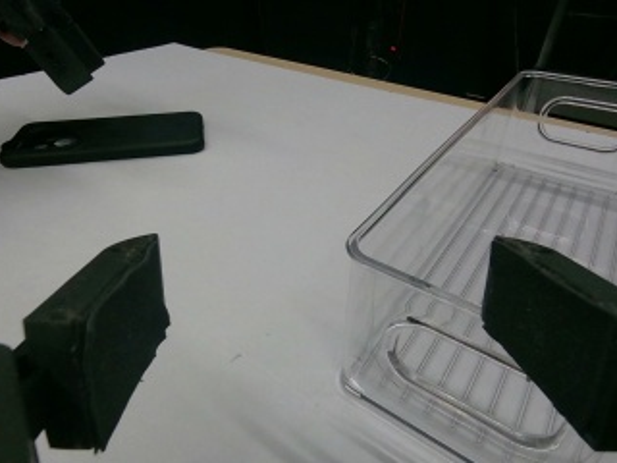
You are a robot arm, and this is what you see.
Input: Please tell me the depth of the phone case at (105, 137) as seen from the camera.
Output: 0.35 m
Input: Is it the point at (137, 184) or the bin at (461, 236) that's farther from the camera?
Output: the point at (137, 184)
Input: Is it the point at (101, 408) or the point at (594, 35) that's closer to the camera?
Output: the point at (101, 408)
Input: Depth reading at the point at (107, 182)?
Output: 0.31 m
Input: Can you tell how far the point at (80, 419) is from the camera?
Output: 0.06 m
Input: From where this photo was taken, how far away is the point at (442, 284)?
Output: 0.23 m
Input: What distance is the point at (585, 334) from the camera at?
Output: 0.07 m
